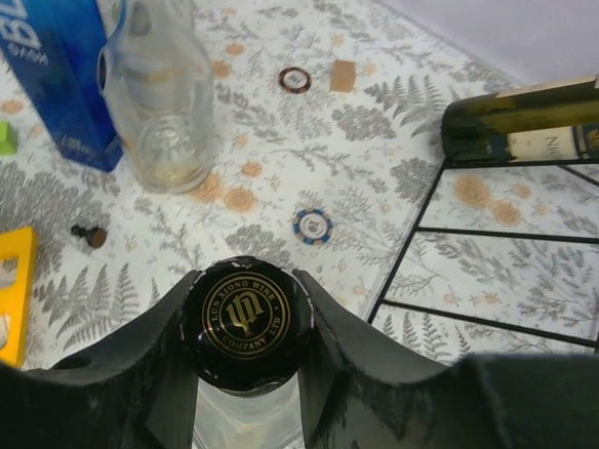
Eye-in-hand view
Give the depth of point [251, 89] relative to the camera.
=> 51.4 cm.
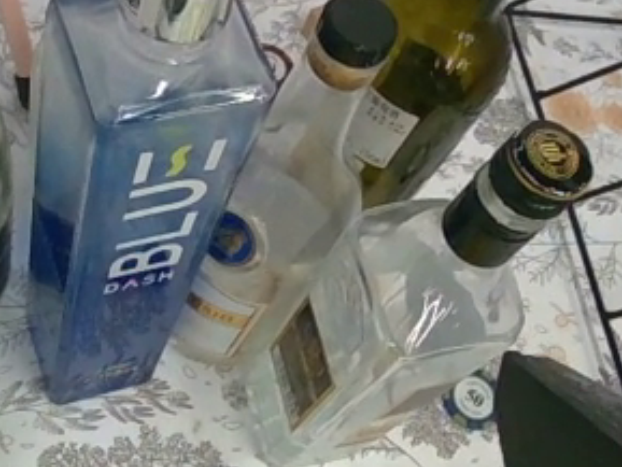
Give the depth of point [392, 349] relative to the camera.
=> 35.9 cm.
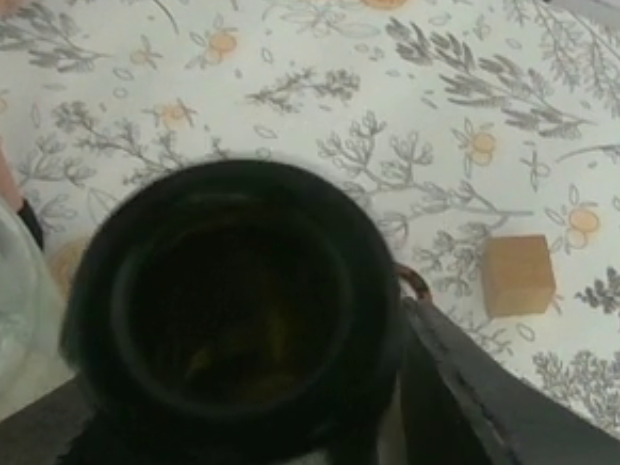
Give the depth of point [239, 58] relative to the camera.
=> 45.6 cm.
